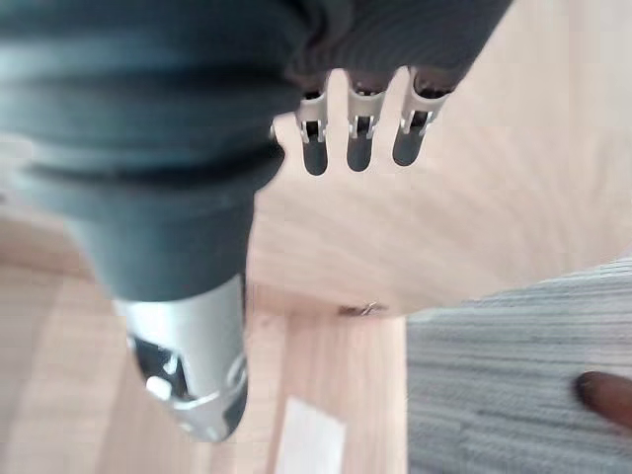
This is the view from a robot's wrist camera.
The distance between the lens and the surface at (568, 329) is 680mm.
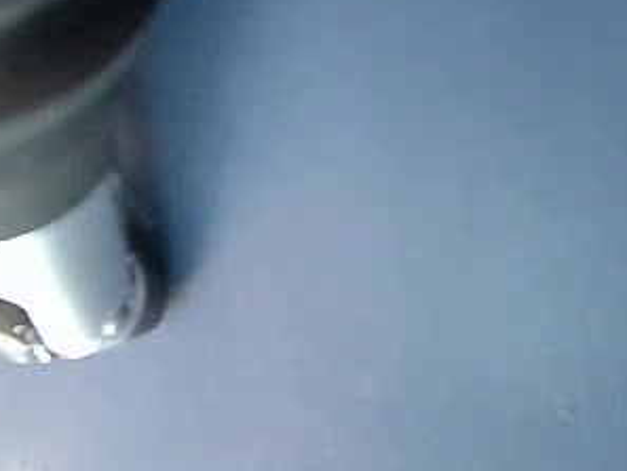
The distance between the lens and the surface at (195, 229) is 99mm.
